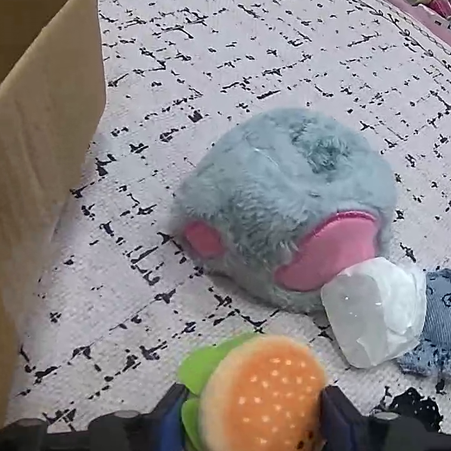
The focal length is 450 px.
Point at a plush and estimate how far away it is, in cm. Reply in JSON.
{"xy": [290, 200], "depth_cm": 15.4}
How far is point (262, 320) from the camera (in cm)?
18.8
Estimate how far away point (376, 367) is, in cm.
18.7
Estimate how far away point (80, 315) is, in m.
0.171
